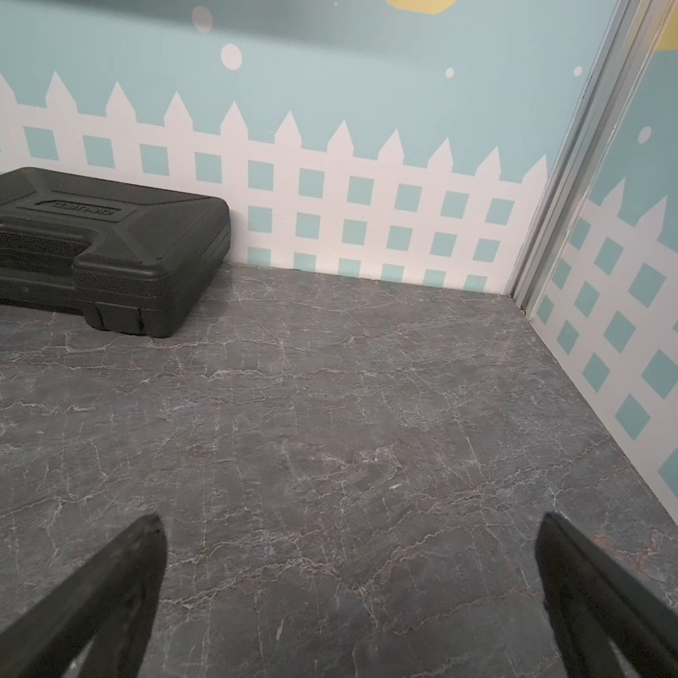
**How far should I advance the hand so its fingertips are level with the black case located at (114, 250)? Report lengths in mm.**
236

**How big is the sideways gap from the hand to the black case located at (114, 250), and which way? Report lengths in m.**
0.194 left

